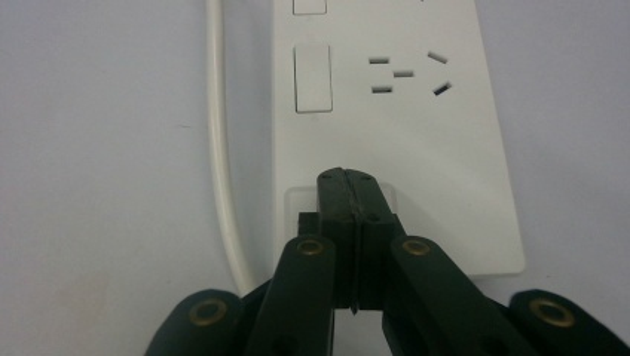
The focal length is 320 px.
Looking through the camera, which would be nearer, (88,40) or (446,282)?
(446,282)

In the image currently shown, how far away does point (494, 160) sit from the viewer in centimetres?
11.4

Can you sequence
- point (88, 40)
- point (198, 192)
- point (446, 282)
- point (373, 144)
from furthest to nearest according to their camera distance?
1. point (88, 40)
2. point (198, 192)
3. point (373, 144)
4. point (446, 282)

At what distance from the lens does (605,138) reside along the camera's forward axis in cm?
14.0

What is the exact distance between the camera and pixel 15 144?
148mm

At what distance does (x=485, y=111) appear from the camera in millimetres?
119

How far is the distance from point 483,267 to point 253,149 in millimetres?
101

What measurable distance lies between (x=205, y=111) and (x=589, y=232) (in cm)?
17.2

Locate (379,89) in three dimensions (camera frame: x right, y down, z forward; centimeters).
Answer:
(2.5, -3.3, 12.2)

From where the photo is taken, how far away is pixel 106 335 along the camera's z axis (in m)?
0.125

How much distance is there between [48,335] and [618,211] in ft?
0.769

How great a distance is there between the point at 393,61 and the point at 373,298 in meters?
0.090

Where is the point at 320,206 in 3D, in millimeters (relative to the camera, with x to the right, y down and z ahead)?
(1, 7, 81)

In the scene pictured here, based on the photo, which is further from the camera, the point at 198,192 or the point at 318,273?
the point at 198,192

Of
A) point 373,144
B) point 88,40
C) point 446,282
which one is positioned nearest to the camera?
point 446,282

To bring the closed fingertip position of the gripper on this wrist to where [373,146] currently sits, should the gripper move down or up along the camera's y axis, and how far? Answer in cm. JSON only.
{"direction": "up", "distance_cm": 1.8}

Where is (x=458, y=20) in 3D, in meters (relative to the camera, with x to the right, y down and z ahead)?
(0.058, -0.064, 0.129)

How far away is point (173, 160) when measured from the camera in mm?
144

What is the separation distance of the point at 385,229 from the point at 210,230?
0.282 ft

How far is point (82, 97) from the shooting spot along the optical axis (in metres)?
0.154

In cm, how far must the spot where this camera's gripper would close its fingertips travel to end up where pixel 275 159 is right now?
2.7

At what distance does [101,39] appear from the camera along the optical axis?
0.534ft

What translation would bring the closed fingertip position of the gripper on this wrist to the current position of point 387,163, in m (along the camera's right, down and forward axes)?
(0.017, -0.011, 0.003)

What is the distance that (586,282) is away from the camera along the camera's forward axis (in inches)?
4.93

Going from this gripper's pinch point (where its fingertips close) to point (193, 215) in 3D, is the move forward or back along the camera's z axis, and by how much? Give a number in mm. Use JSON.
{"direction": "forward", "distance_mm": 25}

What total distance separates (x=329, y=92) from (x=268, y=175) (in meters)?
0.044
